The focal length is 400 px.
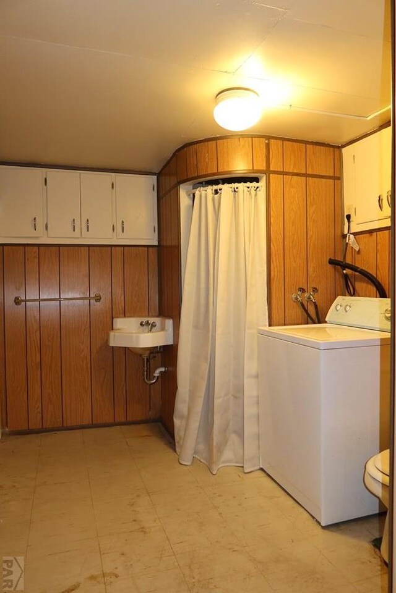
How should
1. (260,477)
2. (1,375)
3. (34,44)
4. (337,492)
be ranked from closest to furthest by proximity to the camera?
(34,44), (337,492), (260,477), (1,375)

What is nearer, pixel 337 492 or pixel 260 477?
pixel 337 492

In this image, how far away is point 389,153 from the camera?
2.53 meters

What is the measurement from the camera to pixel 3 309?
3227 mm

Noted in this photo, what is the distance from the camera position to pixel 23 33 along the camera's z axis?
160 cm

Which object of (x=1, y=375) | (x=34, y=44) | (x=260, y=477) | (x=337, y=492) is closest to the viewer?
(x=34, y=44)

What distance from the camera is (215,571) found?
5.53 feet

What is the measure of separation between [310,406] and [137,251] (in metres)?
2.12

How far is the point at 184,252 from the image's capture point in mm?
2920

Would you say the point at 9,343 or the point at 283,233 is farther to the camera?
the point at 9,343

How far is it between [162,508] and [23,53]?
231cm

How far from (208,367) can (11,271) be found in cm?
181

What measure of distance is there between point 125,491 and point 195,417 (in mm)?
619

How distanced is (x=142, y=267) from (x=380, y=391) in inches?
87.9

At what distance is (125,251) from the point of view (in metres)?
3.53

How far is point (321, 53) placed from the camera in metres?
1.78

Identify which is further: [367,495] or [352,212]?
[352,212]

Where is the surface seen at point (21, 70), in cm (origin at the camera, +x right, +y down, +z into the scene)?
(-82, -105, 186)

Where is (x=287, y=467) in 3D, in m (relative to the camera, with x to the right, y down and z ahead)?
(0.51, 0.97, 2.28)

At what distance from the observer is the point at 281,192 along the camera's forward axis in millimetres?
2670

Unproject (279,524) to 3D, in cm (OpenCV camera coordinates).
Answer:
(41, 114, 201)

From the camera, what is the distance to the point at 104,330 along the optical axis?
11.4 feet

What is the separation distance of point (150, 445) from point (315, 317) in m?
1.57
